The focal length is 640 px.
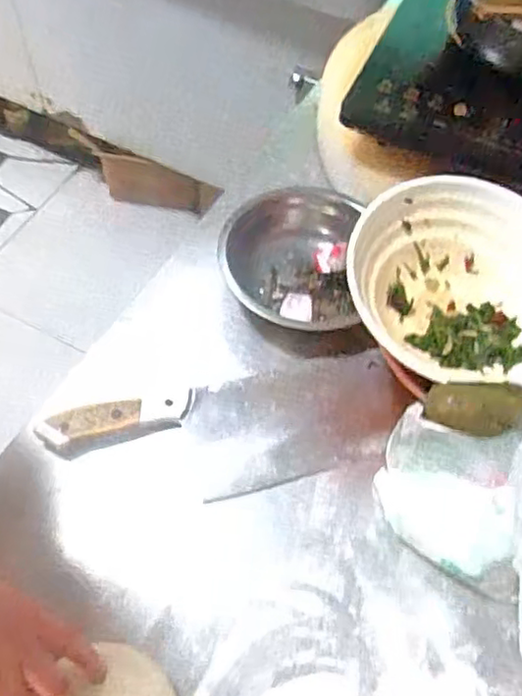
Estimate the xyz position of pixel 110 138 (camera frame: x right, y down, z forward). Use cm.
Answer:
(-36.6, -50.6, 155.6)

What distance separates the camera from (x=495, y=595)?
18.34 inches

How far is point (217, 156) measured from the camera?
4.779 feet

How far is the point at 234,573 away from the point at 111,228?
1.376 metres

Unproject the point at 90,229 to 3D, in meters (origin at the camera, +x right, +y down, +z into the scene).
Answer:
(-0.454, -0.316, 1.703)

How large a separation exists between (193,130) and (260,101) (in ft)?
0.693

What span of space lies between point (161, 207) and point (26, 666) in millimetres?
1463

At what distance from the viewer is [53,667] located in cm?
37.6

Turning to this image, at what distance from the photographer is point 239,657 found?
1.457ft

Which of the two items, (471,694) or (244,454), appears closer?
(471,694)

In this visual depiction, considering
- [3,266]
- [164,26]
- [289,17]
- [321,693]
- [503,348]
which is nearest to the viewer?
[321,693]

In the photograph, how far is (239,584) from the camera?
0.472 metres

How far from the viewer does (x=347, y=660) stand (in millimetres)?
445

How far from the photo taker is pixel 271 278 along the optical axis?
630mm

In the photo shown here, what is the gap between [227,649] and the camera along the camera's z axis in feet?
1.467

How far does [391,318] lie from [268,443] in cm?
14.5

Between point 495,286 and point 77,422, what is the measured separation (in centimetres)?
36.5

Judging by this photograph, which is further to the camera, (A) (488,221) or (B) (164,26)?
(B) (164,26)

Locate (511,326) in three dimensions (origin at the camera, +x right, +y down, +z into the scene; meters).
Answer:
(0.202, -0.017, 0.520)

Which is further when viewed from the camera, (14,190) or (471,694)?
(14,190)

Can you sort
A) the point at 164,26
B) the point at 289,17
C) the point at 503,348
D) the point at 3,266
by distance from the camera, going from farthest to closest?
the point at 3,266 → the point at 164,26 → the point at 289,17 → the point at 503,348

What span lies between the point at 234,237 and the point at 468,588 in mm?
379

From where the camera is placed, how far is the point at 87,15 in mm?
1267
